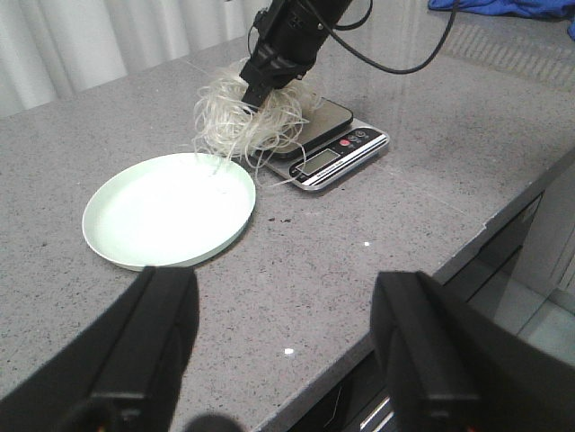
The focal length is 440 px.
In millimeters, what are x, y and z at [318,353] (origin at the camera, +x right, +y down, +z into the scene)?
(24, 125, 353)

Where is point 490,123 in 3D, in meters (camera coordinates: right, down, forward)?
(0.273, -0.097, 0.598)

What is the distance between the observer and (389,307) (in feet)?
0.321

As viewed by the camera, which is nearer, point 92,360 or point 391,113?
point 92,360

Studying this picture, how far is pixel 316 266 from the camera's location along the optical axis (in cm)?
42.2

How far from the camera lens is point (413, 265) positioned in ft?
1.365

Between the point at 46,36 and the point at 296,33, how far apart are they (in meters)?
0.498

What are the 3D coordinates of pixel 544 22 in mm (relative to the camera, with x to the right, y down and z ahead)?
(504, -341, 872)

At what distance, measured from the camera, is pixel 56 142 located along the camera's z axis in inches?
24.67

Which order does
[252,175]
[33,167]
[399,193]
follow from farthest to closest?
[33,167] > [252,175] > [399,193]

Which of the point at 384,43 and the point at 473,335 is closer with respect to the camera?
the point at 473,335

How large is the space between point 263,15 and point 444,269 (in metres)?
0.304

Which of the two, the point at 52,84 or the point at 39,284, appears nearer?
the point at 39,284

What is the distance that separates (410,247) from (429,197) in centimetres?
8.3

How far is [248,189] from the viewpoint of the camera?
49.0 centimetres

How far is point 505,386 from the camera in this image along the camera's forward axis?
70 mm

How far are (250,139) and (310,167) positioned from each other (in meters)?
0.076

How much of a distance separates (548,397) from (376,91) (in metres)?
0.663

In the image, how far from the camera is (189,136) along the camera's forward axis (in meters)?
0.619

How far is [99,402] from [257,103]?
17.42 inches

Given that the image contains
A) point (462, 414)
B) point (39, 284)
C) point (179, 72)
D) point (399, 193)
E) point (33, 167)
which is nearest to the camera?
point (462, 414)

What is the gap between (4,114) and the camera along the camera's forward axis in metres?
0.707

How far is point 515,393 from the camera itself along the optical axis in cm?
6.8
